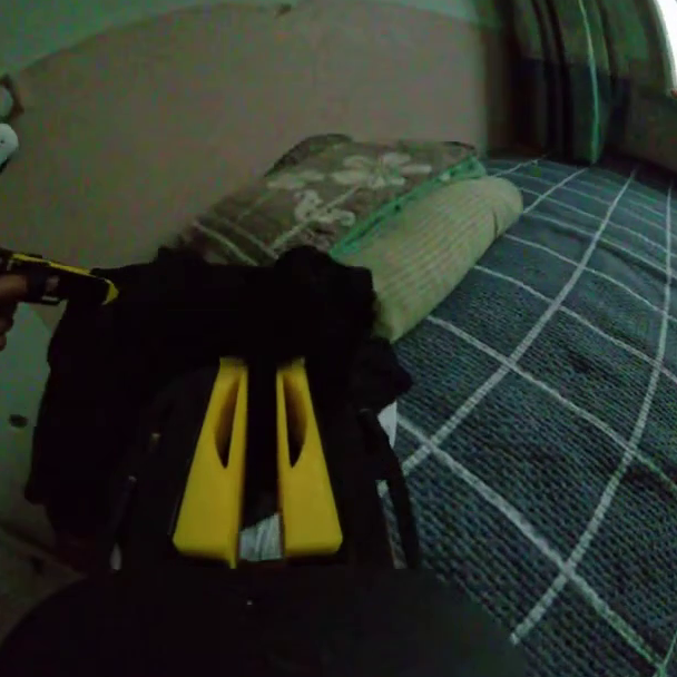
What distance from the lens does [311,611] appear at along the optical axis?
1.57 inches

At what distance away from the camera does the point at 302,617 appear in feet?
0.13

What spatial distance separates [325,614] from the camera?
0.131 ft

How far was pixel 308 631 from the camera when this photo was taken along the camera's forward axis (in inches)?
1.44
